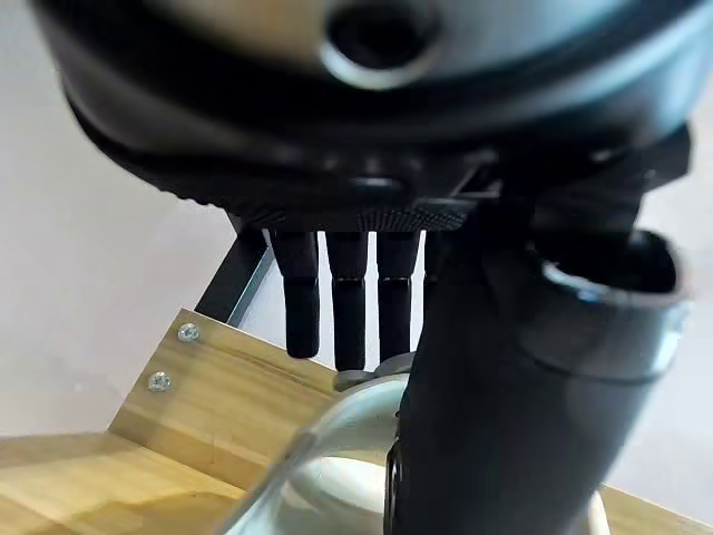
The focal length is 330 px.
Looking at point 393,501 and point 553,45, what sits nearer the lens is point 553,45.
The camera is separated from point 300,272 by 16.7cm.
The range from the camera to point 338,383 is 14.4cm.
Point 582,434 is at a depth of 4.3cm.
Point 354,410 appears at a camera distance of 10.2cm.
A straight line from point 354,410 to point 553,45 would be 9.5cm long.
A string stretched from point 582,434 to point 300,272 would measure 14.1cm.
